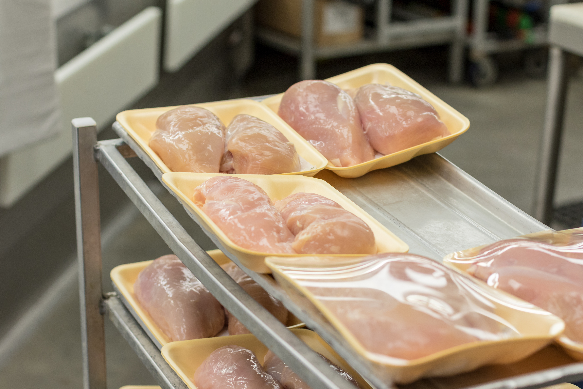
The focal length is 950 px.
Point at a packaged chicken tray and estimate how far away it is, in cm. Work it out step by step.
Position in the image: (417, 314)
Edge pixels: (274, 277), (550, 342)
Size in pixels = √((550 - 274)² + (342 - 277)²) = 284 px
Actual size ≈ 22.5 cm
Distance = focal length × actual size / size in pixels = 950 × 22.5 / 284 = 75.3 cm
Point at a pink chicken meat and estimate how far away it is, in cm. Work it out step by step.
Position in the image: (244, 214)
Edge pixels: (201, 184), (293, 250)
Size in pixels = √((293 - 201)² + (250 - 184)²) = 113 px
Actual size ≈ 10.2 cm
Distance = focal length × actual size / size in pixels = 950 × 10.2 / 113 = 85.8 cm
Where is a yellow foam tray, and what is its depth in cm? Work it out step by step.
Position in the image: (452, 357)
Edge pixels: (277, 280), (552, 340)
Size in pixels = √((552 - 277)² + (340 - 280)²) = 281 px
Actual size ≈ 22.1 cm
Distance = focal length × actual size / size in pixels = 950 × 22.1 / 281 = 74.7 cm
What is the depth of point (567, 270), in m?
0.819
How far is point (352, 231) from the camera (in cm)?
84.1
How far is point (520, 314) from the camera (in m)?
0.770
